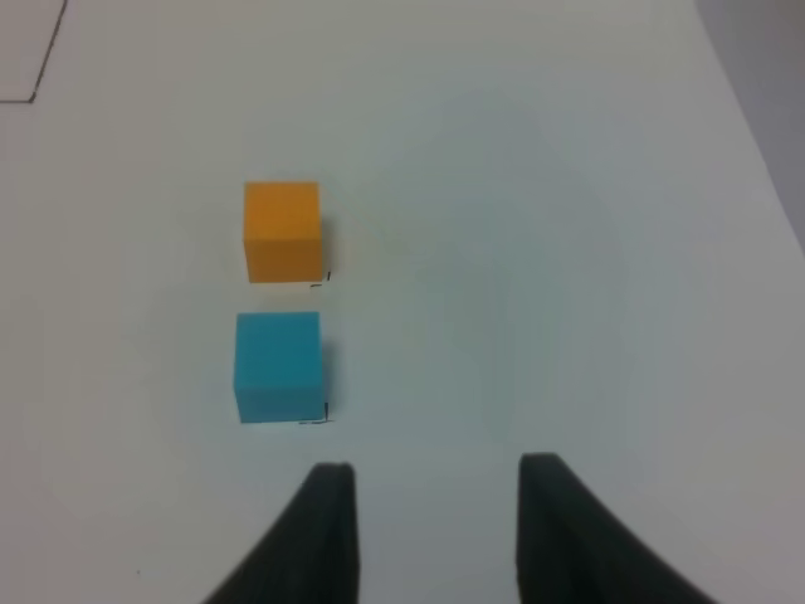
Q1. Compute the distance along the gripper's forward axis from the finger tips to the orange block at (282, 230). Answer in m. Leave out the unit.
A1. 0.284

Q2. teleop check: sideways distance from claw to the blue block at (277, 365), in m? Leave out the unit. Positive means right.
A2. -0.061

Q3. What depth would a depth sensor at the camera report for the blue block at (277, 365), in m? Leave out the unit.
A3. 0.355

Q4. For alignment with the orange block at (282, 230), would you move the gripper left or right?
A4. left

